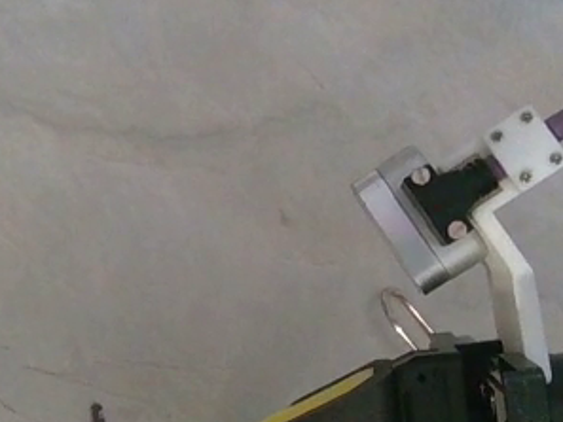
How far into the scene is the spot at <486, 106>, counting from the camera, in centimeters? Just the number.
53.2
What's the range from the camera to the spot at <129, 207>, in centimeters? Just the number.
30.7
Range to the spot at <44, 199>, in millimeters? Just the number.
283
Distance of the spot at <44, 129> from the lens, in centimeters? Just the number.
29.8
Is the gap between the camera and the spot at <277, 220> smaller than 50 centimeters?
Yes.
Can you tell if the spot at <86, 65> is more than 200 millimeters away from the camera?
Yes.
